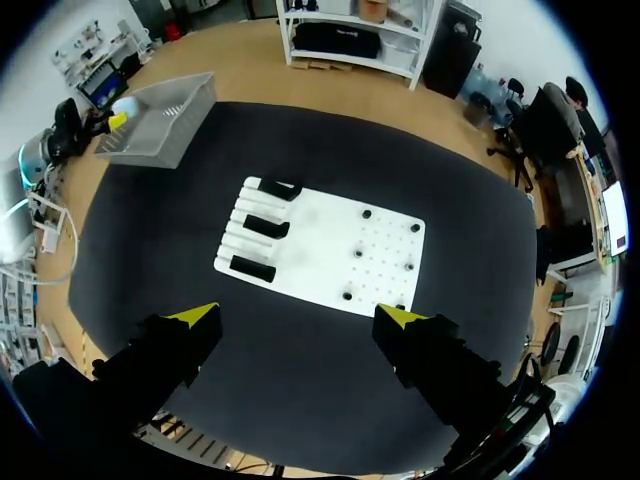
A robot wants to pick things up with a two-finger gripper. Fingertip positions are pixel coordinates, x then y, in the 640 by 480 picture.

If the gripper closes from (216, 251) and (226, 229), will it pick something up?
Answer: No

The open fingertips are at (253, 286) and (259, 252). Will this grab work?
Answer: Yes

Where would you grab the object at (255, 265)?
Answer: [[251, 284], [260, 255]]

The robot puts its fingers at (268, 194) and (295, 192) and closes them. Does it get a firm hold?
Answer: No

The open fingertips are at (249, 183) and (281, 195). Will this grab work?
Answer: No

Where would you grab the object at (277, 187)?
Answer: [[276, 205], [286, 182]]

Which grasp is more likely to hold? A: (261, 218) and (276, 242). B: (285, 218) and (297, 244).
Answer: B

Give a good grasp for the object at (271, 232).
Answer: [[264, 243], [273, 216]]

